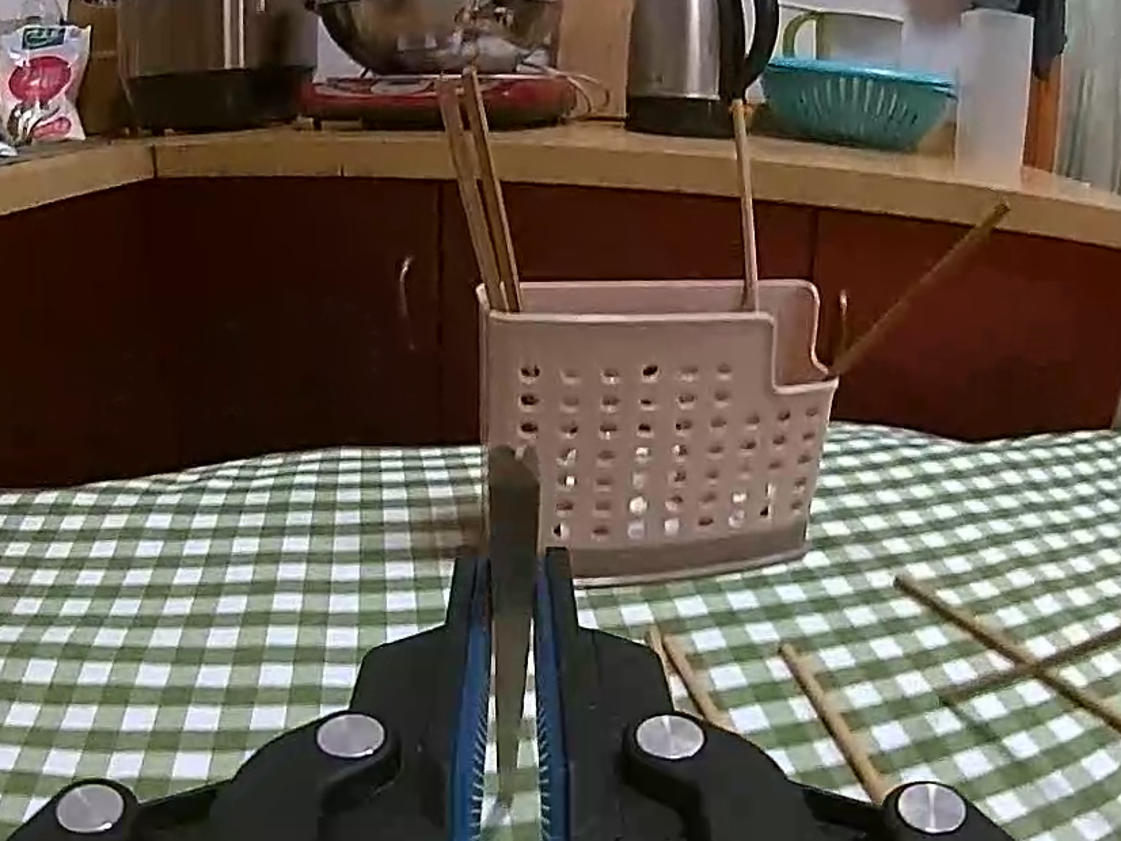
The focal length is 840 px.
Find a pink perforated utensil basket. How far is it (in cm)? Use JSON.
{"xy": [675, 414], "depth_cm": 39.8}
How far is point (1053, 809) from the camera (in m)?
0.252
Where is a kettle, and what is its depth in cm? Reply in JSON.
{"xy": [698, 59], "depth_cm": 91.1}
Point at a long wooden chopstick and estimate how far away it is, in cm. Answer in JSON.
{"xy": [984, 634], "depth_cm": 36.3}
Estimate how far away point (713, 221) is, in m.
0.766
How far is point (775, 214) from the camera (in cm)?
75.0
